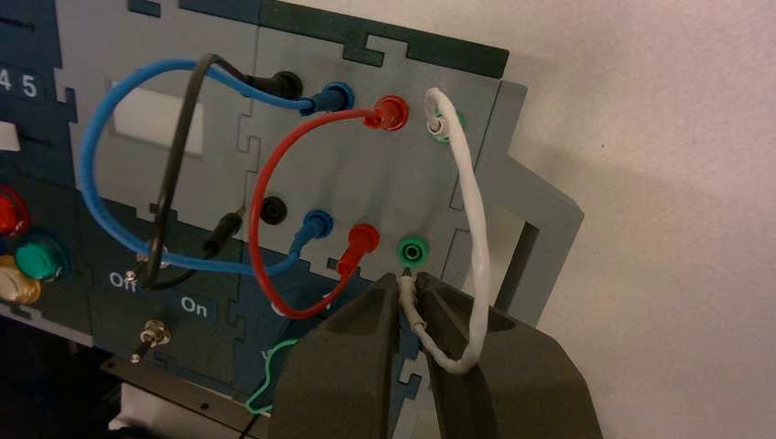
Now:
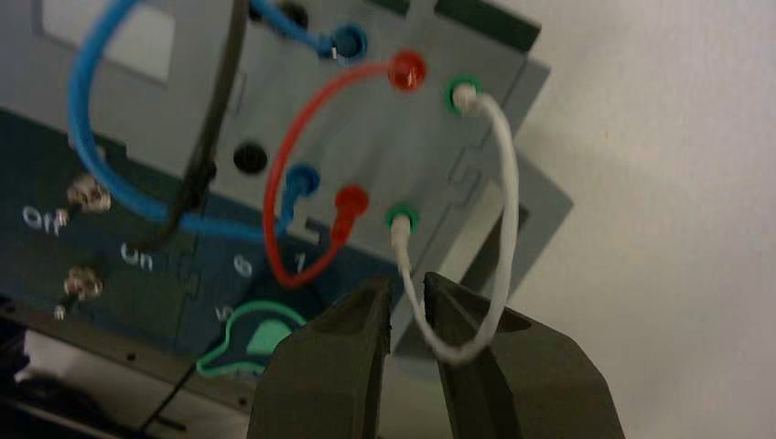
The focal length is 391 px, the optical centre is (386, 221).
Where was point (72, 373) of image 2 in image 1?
[159, 423]
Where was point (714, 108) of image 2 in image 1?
[720, 104]
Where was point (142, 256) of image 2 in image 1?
[198, 306]
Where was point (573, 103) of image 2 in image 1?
[570, 122]
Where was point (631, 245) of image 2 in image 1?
[666, 252]
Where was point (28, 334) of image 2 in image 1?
[123, 386]
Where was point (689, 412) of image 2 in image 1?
out of view
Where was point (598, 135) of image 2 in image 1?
[603, 148]
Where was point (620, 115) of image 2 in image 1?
[621, 125]
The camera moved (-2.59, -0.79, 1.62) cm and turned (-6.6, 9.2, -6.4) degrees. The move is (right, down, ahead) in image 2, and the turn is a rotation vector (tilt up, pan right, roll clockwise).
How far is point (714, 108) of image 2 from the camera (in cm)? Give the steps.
Same point in image 1: (720, 104)
Lens distortion: small
Corrected for the turn = (720, 104) rotated by (6.6, -9.2, 6.4) degrees = (645, 102)
Disparity in x = 645 − 714 = -69 px
Pixels from centre = 645 − 386 = 259 px
Depth = (focal length × move right − pixels from centre × move ahead) ÷ disparity = (391 × (-2.59) − 259 × 1.62) ÷ (-69) = (-1012.69 − 419.58) ÷ (-69) = -1432.27 ÷ (-69) = 20.8 cm
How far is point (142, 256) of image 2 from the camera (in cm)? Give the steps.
Same point in image 1: (198, 306)
Lens distortion: small
Corrected for the turn = (198, 306) rotated by (6.6, -9.2, 6.4) degrees = (111, 239)
Disparity in x = 111 − 142 = -31 px
Pixels from centre = 111 − 386 = -275 px
Depth = (focal length × move right − pixels from centre × move ahead) ÷ disparity = (391 × (-2.59) − (-275) × 1.62) ÷ (-31) = (-1012.69 − (-445.5)) ÷ (-31) = -567.19 ÷ (-31) = 18.3 cm
